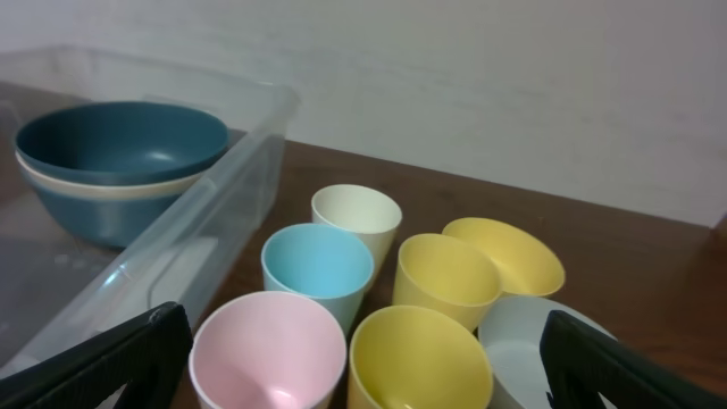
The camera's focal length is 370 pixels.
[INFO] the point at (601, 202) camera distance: 605 mm
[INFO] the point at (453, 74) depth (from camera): 537 mm
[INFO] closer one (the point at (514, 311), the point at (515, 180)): The point at (514, 311)
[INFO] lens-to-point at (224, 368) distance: 214 mm
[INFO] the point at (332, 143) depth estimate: 616 mm
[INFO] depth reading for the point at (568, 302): 382 mm
